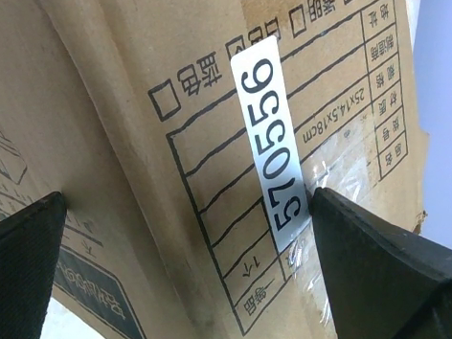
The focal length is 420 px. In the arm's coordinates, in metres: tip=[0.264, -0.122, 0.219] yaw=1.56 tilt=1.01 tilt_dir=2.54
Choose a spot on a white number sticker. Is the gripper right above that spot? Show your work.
White number sticker: at (255, 63)
Going straight down, the gripper lands at: (189, 198)
Gap right in the picture ≈ -0.003 m
Gap up in the picture ≈ 0.045 m
Picture right, in the arm's axes = (cos(yaw), sin(yaw)) = (cos(1.56), sin(1.56)) = (0.011, 1.000)
Picture up, in the arm's axes = (-sin(yaw), cos(yaw)) = (-1.000, 0.011)
Move = gap right × picture right + gap up × picture up = -0.003 × (0.011, 1.000) + 0.045 × (-1.000, 0.011) = (-0.045, -0.003) m
Goal = tip + move = (0.264, -0.122) + (-0.045, -0.003) = (0.219, -0.125) m
Distance to move = √((-0.045)² + (-0.003)²) = 0.045 m
Lined up (within 0.02 m)? 0.045 ≥ 0.02, so no
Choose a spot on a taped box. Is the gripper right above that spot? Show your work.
Taped box: at (56, 51)
Going straight down, the gripper lands at: (189, 198)
Gap right in the picture ≈ -0.056 m
Gap up in the picture ≈ 0.045 m
Picture right, in the arm's axes = (cos(yaw), sin(yaw)) = (cos(1.56), sin(1.56)) = (0.011, 1.000)
Picture up, in the arm's axes = (-sin(yaw), cos(yaw)) = (-1.000, 0.011)
Move = gap right × picture right + gap up × picture up = -0.056 × (0.011, 1.000) + 0.045 × (-1.000, 0.011) = (-0.046, -0.056) m
Goal = tip + move = (0.264, -0.122) + (-0.046, -0.056) = (0.218, -0.178) m
Distance to move = √((-0.046)² + (-0.056)²) = 0.072 m
Lined up (within 0.02 m)? 0.072 ≥ 0.02, so no
